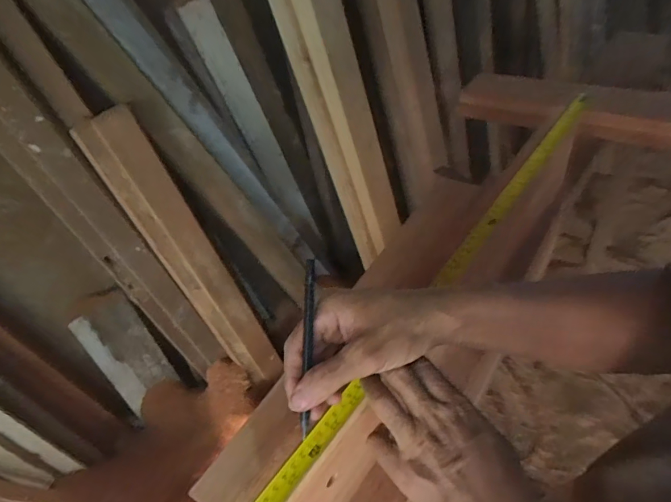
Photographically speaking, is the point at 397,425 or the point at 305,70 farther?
the point at 305,70

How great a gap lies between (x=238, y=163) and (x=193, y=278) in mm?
328

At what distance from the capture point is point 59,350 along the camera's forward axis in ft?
3.451

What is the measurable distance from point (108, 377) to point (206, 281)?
393mm

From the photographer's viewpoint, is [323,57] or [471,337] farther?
[323,57]

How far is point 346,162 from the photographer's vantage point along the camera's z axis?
1189 millimetres

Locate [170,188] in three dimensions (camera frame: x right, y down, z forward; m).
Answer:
(-0.377, -0.143, 0.967)

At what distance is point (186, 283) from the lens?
107.9 centimetres

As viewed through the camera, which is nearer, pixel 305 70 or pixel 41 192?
pixel 41 192

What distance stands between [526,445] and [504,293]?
43.89 inches

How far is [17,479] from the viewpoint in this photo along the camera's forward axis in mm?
898

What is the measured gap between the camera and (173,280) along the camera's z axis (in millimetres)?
1064

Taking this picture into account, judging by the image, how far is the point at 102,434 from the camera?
1120 mm

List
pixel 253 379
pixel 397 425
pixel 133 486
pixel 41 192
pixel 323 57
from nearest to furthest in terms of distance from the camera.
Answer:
pixel 397 425
pixel 41 192
pixel 323 57
pixel 133 486
pixel 253 379

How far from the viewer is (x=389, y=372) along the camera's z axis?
32.4 cm

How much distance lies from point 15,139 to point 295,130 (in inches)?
28.04

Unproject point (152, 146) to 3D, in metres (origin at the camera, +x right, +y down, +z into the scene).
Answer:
(-0.403, -0.229, 0.928)

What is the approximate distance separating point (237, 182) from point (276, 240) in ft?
0.707

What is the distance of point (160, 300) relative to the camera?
1.063 metres

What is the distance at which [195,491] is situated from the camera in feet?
1.584

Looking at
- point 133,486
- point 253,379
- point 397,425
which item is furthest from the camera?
point 253,379

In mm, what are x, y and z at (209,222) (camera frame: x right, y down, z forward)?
(-354, -79, 1185)

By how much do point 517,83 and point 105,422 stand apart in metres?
1.473
